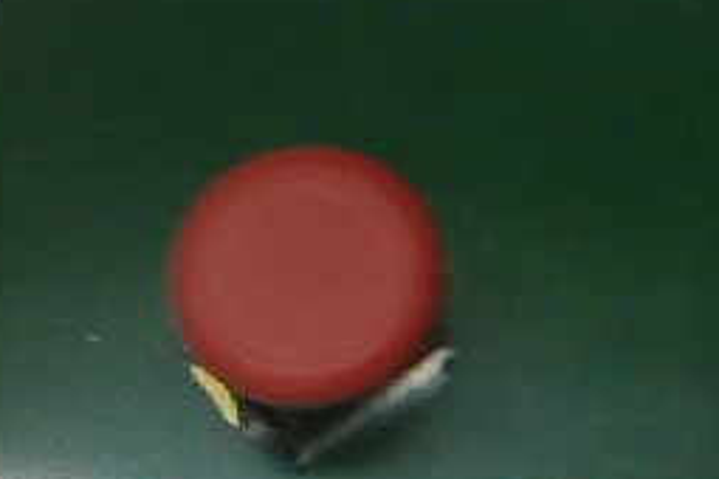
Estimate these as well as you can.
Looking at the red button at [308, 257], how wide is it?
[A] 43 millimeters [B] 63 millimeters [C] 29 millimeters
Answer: [A] 43 millimeters
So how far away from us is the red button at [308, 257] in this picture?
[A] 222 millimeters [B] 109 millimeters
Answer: [A] 222 millimeters
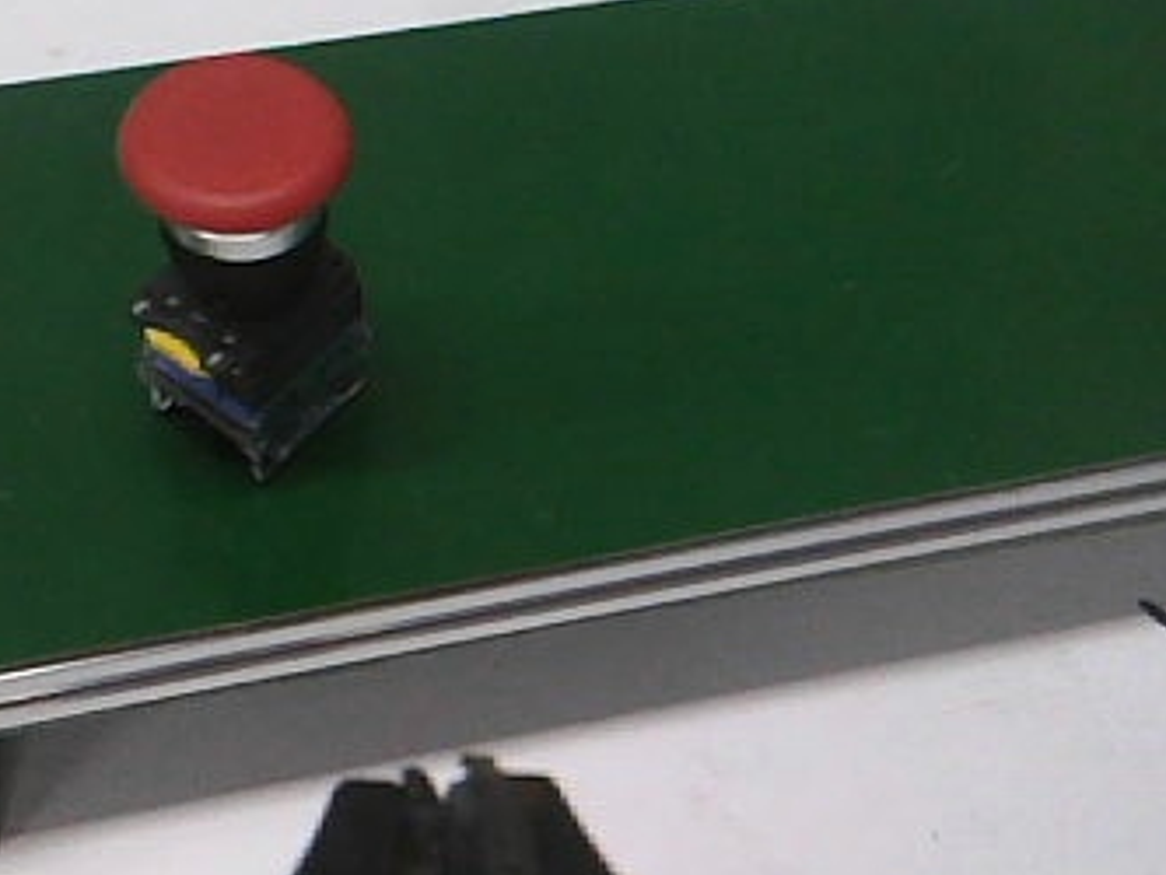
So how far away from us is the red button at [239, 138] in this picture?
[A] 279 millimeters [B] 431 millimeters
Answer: [A] 279 millimeters
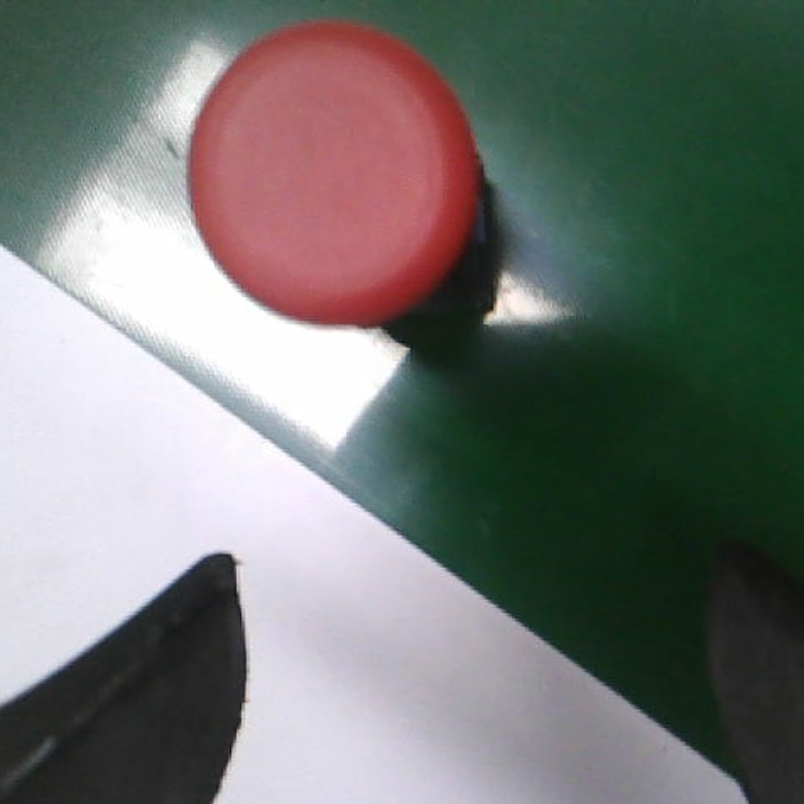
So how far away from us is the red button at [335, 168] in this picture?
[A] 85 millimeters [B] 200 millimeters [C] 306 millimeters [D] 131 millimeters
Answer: [A] 85 millimeters
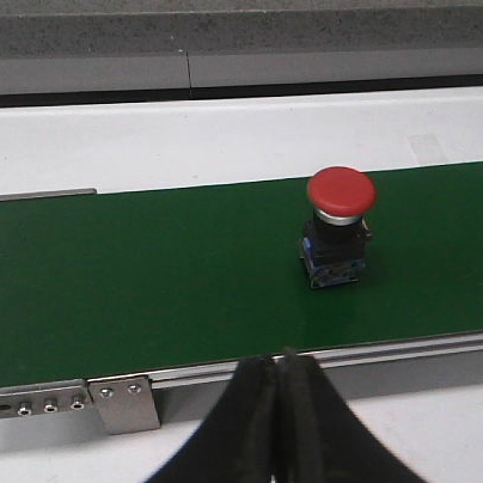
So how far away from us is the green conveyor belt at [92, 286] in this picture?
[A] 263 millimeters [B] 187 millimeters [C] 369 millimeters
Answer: [C] 369 millimeters
